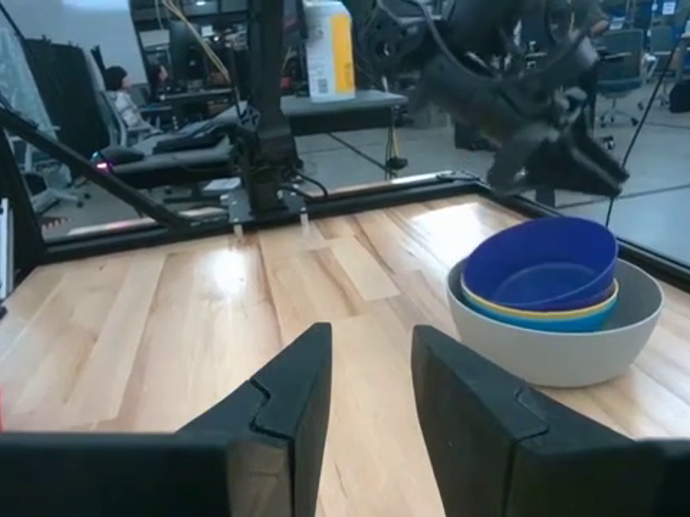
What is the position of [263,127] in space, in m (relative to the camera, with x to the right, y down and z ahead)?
(-0.121, -0.195, 0.688)

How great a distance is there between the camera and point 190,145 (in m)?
1.20

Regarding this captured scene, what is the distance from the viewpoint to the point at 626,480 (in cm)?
4.1

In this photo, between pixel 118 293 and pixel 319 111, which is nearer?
pixel 118 293

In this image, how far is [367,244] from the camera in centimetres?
65.8

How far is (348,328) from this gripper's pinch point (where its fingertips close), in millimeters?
354

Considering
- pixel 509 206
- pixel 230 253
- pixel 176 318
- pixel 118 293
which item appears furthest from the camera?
pixel 509 206

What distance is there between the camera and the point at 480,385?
0.07 metres

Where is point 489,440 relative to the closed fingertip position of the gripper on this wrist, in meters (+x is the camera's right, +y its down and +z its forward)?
(0.012, 0.007, -0.043)

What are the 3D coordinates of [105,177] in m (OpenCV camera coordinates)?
(-0.368, -0.125, 0.706)

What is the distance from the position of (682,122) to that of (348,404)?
250.20 inches

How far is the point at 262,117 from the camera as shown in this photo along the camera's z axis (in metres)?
0.68

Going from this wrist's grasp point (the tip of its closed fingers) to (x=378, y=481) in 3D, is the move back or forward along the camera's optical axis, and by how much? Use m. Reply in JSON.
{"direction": "forward", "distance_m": 0.181}

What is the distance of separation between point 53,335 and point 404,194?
1.891 feet

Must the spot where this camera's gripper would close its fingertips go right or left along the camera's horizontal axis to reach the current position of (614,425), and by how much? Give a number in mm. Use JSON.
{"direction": "right", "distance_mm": 173}

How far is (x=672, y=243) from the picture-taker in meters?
2.66

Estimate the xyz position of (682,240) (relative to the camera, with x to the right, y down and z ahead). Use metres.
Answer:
(1.935, -0.103, 2.687)

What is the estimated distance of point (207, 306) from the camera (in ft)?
1.74

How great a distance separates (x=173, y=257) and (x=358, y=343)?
1.220 ft

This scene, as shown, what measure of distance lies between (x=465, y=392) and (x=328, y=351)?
0.03 meters

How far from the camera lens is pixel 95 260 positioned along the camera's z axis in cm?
70.4

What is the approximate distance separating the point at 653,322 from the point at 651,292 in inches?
1.66

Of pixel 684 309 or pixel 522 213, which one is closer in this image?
pixel 684 309

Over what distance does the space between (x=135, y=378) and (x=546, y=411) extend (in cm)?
41.7

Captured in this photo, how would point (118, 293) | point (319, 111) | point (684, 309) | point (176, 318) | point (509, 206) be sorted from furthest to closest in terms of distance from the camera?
point (319, 111)
point (509, 206)
point (118, 293)
point (176, 318)
point (684, 309)

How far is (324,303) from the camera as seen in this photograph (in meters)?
0.51

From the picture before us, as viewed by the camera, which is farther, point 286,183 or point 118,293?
point 286,183
